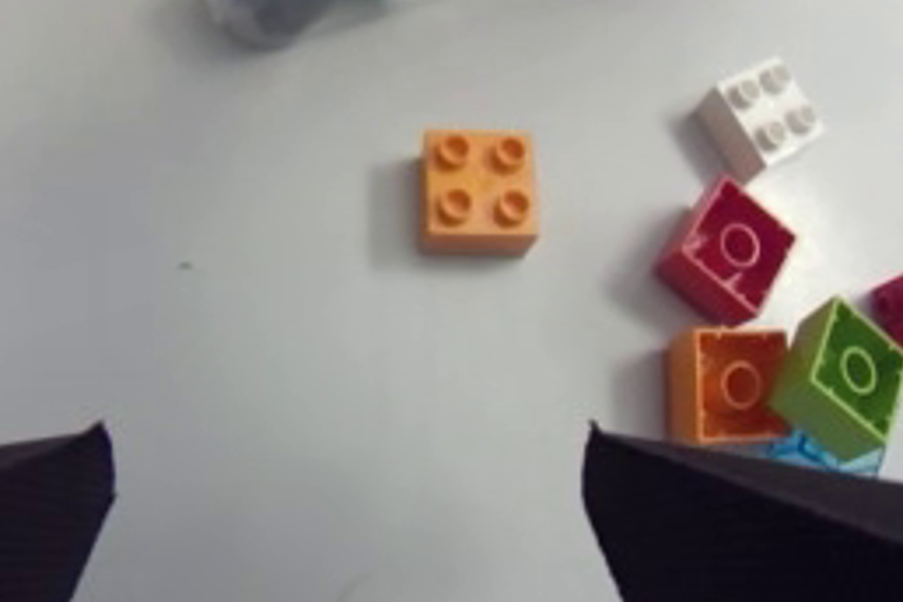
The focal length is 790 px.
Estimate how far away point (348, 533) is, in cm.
20.7
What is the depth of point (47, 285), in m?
0.227
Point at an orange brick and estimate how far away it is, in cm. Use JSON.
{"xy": [477, 190], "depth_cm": 21.7}
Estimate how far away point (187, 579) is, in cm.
20.2
